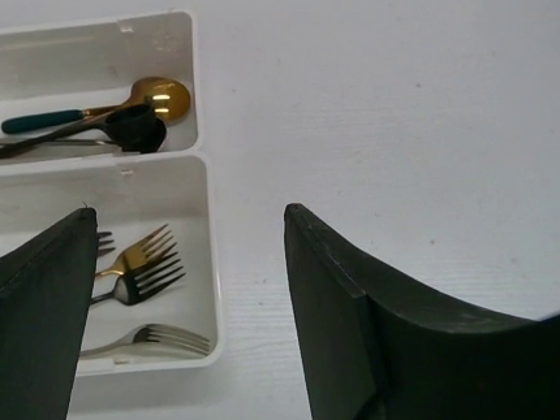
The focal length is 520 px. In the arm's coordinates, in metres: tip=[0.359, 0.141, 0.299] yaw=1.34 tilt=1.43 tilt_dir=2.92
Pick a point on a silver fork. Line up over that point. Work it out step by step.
Silver fork: pixel (172, 336)
Going straight down, the gripper lands at: (245, 369)
Offset right in the picture: about -0.053 m
Offset up in the picture: about 0.024 m
Picture right, in the arm's axes = (cos(yaw), sin(yaw)) = (cos(1.34), sin(1.34)) = (0.229, 0.973)
Picture up, in the arm's axes = (-sin(yaw), cos(yaw)) = (-0.973, 0.229)
Move = offset right * picture right + offset up * picture up = -0.053 * (0.229, 0.973) + 0.024 * (-0.973, 0.229) = (-0.035, -0.046) m
Goal = tip + move = (0.359, 0.141) + (-0.035, -0.046) = (0.324, 0.095) m
Length of the move = sqrt((-0.035)^2 + (-0.046)^2) = 0.058 m
Lined up before moving (within 0.02 m)? 0.058 >= 0.02, so no
